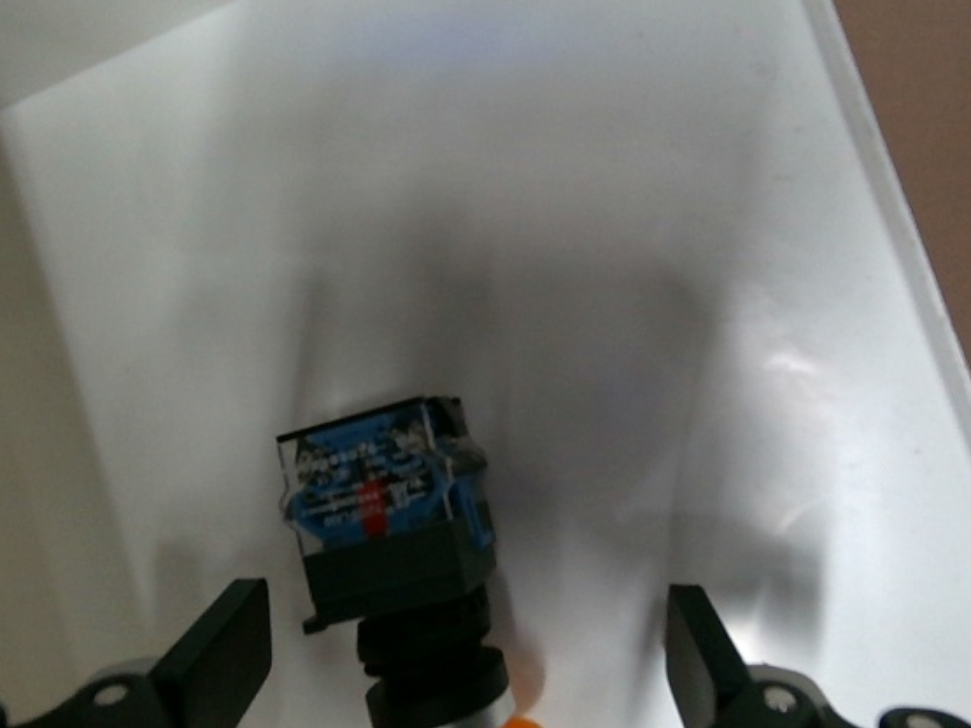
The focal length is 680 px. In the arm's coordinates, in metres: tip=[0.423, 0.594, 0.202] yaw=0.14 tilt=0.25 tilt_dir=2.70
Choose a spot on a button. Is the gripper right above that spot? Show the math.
Button: pixel (396, 581)
Going straight down, the gripper lands at: (475, 600)
Gap right in the picture: about -0.006 m
Gap up in the picture: about 0.015 m
Picture right, in the arm's axes = (cos(yaw), sin(yaw)) = (cos(0.14), sin(0.14)) = (0.990, 0.140)
Picture up, in the arm's axes = (-sin(yaw), cos(yaw)) = (-0.140, 0.990)
Move = gap right * picture right + gap up * picture up = -0.006 * (0.990, 0.140) + 0.015 * (-0.140, 0.990) = (-0.008, 0.014) m
Goal = tip + move = (0.423, 0.594) + (-0.008, 0.014) = (0.415, 0.608) m
Distance to move = sqrt((-0.008)^2 + 0.014^2) = 0.016 m
Lined up (within 0.02 m)? 0.016 < 0.02, so yes
